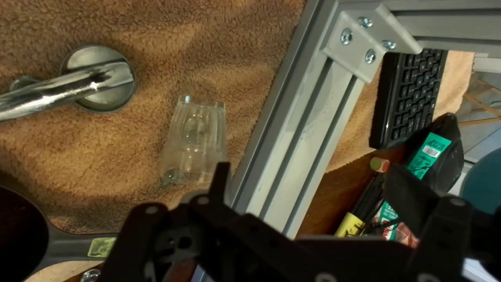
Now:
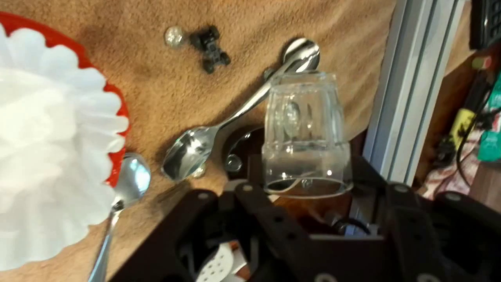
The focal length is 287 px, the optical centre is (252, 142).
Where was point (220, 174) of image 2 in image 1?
out of view
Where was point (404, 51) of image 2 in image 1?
[277, 121]
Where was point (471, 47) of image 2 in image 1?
[370, 144]
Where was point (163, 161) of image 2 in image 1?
out of view
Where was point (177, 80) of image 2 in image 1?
out of view
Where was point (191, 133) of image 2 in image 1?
out of view
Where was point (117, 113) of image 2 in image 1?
out of view
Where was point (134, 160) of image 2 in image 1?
out of view
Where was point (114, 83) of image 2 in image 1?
out of view
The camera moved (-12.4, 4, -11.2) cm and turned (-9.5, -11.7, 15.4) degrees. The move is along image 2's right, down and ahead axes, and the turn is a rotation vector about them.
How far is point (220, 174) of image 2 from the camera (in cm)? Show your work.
Same point in image 1: out of view, so can't triangulate
Depth ≈ 32.5 cm
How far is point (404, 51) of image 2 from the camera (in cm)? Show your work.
Same point in image 1: (277, 121)
Lens distortion: small
Corrected for the turn = (277, 121) rotated by (9.5, 11.7, -15.4) degrees = (325, 56)
Disparity in x = 325 − 404 = -79 px
Pixels from centre = 325 − 252 = 73 px
Depth = (focal length × move right − pixels from centre × move ahead) / disparity = (287 × (-12.4) − 73 × (-11.2)) / (-79) = (-3558.8 − (-817.6)) / (-79) = -2741.2 / (-79) = 34.7 cm
